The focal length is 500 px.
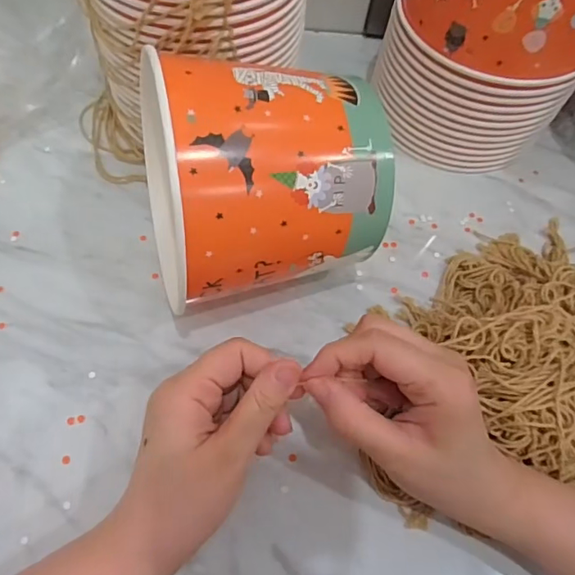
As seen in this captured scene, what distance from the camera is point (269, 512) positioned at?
0.32 meters

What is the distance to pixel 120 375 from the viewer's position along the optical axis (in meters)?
0.35

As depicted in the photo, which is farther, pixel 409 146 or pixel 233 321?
pixel 409 146

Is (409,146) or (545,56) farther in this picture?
(409,146)

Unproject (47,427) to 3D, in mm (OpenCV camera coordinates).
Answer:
(-162, 94, 328)

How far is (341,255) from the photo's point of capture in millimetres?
323

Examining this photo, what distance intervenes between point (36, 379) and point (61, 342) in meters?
0.03

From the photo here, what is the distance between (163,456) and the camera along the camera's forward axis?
9.71 inches

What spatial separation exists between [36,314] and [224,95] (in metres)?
0.22

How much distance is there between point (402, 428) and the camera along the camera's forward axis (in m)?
0.27

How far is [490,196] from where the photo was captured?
0.45 meters

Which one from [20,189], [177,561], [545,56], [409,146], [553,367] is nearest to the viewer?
[177,561]

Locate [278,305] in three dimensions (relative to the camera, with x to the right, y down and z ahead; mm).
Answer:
(-9, 14, 386)

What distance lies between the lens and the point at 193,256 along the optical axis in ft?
0.88

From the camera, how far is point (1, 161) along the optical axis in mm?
420

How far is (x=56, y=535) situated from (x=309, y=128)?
0.29m

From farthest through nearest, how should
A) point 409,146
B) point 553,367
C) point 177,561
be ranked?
1. point 409,146
2. point 553,367
3. point 177,561

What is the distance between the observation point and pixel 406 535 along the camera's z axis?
31.9 centimetres

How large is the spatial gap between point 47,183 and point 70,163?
2.8 cm

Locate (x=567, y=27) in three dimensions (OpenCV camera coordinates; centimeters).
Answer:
(18.8, -17.6, 34.3)

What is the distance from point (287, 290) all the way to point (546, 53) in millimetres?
250

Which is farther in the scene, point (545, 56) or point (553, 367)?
point (545, 56)

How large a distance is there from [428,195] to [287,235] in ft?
0.69
